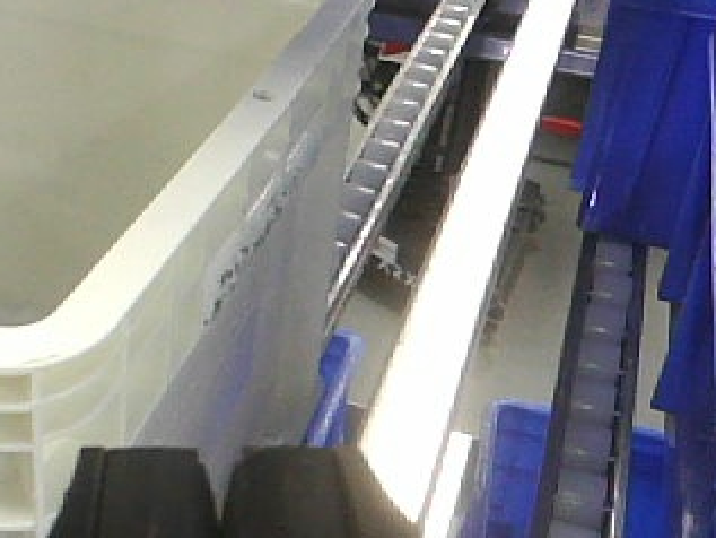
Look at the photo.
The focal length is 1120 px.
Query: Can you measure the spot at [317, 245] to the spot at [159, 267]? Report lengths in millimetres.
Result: 199 mm
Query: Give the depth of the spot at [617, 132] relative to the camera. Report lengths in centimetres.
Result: 74.1 cm
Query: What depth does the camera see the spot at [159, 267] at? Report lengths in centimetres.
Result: 27.2 cm
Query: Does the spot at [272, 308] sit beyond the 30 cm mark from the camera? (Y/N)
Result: Y
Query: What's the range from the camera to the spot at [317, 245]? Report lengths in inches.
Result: 18.5 in
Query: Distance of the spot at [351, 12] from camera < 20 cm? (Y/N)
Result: N
